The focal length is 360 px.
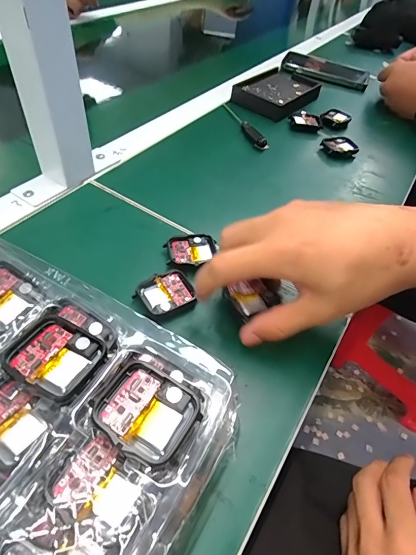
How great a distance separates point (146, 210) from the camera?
0.37 meters

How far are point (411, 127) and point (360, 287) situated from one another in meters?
0.49

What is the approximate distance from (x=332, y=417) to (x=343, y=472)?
66.9 cm

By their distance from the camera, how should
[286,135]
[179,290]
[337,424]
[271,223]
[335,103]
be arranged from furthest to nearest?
[337,424], [335,103], [286,135], [179,290], [271,223]

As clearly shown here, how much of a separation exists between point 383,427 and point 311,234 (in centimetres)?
99.5

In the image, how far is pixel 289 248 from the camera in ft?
0.71

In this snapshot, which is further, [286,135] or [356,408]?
[356,408]

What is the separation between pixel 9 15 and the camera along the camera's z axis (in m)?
0.27

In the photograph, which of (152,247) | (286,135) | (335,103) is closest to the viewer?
(152,247)

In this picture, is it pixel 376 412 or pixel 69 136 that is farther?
pixel 376 412

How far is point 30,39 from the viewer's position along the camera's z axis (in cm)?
27.3

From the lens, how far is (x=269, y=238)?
0.746ft

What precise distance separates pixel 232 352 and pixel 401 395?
3.038ft

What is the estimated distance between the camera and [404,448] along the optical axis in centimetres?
97.1

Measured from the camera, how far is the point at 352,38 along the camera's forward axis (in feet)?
2.87

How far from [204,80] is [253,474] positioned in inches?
71.52

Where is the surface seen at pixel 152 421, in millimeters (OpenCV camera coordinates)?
(-26, 68, 167)

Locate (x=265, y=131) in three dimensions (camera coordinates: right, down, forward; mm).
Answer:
(78, -200, 489)

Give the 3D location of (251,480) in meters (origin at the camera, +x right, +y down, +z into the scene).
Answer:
(0.026, 0.122, 0.214)

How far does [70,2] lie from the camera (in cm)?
74.6

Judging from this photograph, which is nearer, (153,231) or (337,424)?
(153,231)

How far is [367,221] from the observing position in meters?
0.23

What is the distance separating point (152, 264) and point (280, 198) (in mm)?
204
